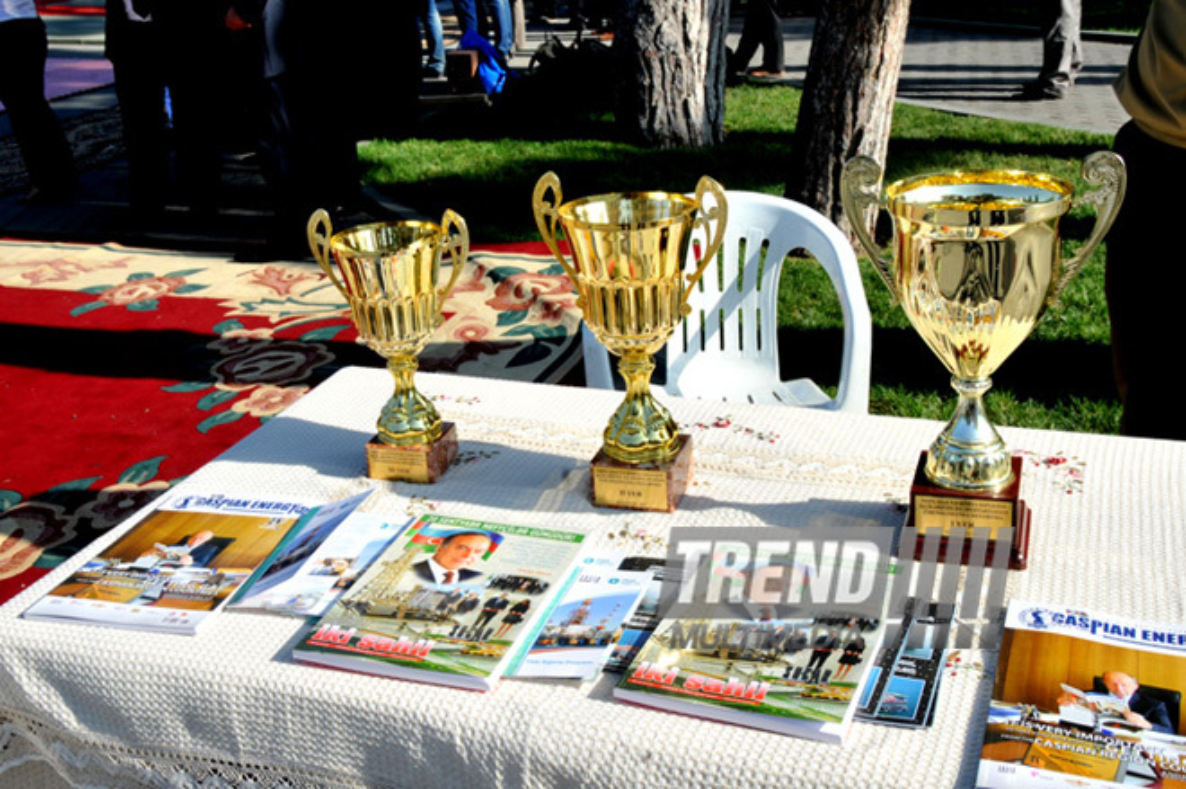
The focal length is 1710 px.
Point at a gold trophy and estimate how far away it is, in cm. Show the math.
Position in the image: (978, 308)
Opposite edges: (964, 523), (982, 171)
Size in pixels = √((982 − 964)² + (523 − 171)²) = 352 px
Actual size ≈ 35.4 cm
Distance from the camera = focal length × actual size / size in pixels = 1710 × 35.4 / 352 = 172.0 cm
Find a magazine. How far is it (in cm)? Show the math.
Position in the image: (444, 601)
Opposite edges: (297, 658), (581, 543)
Size in pixels = √((581 − 297)² + (658 − 543)²) = 306 px
Actual size ≈ 31.0 cm
Distance from the camera = focal length × actual size / size in pixels = 1710 × 31.0 / 306 = 173.2 cm
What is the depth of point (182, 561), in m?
1.849
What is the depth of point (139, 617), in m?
1.753
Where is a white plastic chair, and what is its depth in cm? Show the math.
Position in the image: (755, 301)
Opposite edges: (597, 387), (849, 250)
Size in pixels = √((849 − 597)² + (387 − 250)²) = 287 px
Actual size ≈ 46.9 cm
Distance from the camera = focal length × actual size / size in pixels = 1710 × 46.9 / 287 = 279.4 cm
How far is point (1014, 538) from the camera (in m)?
1.746
